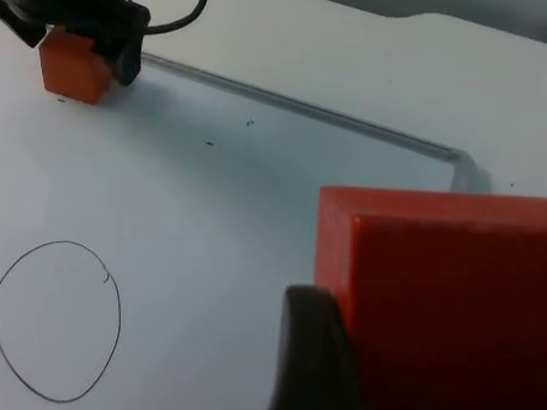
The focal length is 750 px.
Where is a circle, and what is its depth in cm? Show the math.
Location: (57, 319)
Endpoints: (10, 369), (107, 271)
Apparent size = sqrt((107 - 10)**2 + (369 - 271)**2) = 138 px
True size ~ 9.4 cm
Distance from the camera = focal length * true size / apparent size = 750 * 9.4 / 138 = 51.1 cm
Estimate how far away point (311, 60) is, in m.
0.719
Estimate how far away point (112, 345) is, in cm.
52.0
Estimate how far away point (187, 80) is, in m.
0.689
